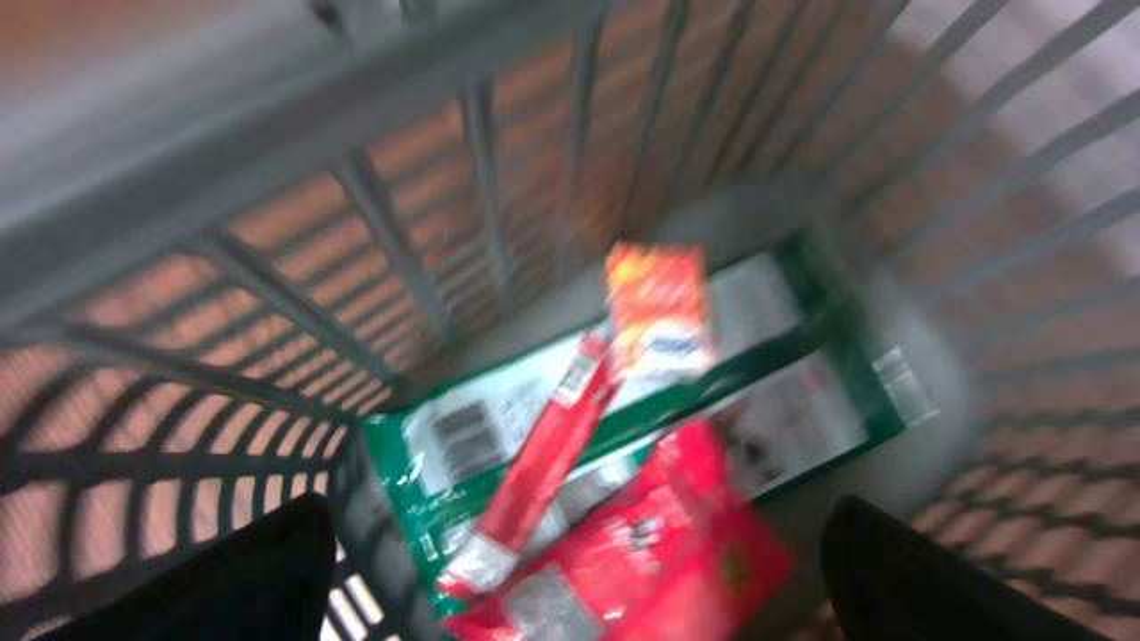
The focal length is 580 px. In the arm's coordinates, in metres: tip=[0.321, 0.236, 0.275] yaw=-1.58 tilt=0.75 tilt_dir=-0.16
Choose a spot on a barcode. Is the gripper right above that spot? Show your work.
Barcode: at (465, 428)
Where the gripper would land: (514, 500)
Offset right in the picture ≈ -0.028 m
Offset up in the picture ≈ 0.039 m
Picture right, in the arm's axes = (cos(yaw), sin(yaw)) = (cos(-1.58), sin(-1.58)) = (-0.009, -1.000)
Picture up, in the arm's axes = (-sin(yaw), cos(yaw)) = (1.000, -0.009)
Move = offset right × picture right + offset up × picture up = -0.028 × (-0.009, -1.000) + 0.039 × (1.000, -0.009) = (0.039, 0.028) m
Target = tip + move = (0.321, 0.236) + (0.039, 0.028) = (0.360, 0.264) m
Distance to move = √(0.039² + 0.028²) = 0.048 m
Lined up (within 0.02 m)? 0.048 ≥ 0.02, so no
